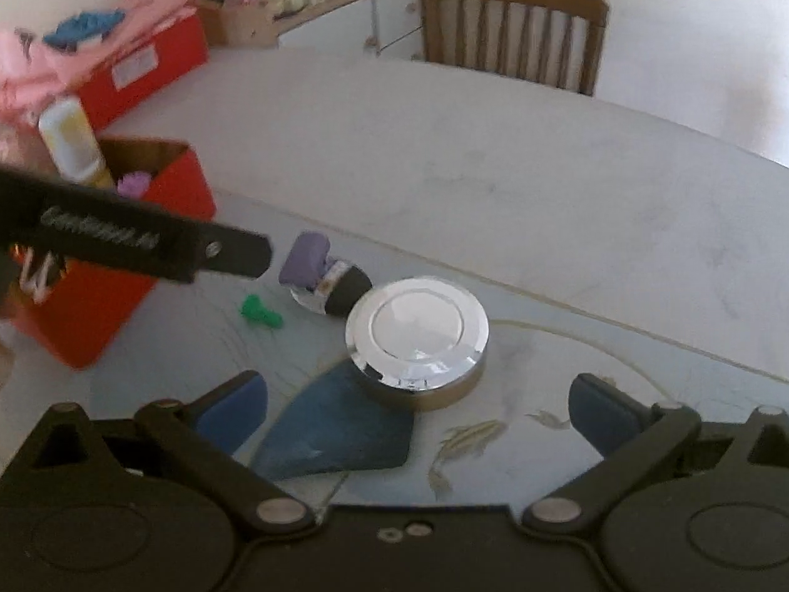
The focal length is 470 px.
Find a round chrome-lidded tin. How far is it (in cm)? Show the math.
Position in the image: (418, 336)
Endpoints: (349, 314), (484, 353)
Size in the image = √((484 - 349)² + (353 - 314)²) = 141 px
True size ≈ 7.6 cm
Distance from the camera = focal length × true size / size in the image = 470 × 7.6 / 141 = 25.3 cm
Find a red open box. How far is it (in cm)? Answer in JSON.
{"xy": [117, 305], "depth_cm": 27.4}
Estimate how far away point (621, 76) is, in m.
1.000
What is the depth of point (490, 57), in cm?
107.3
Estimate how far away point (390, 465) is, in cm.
21.4
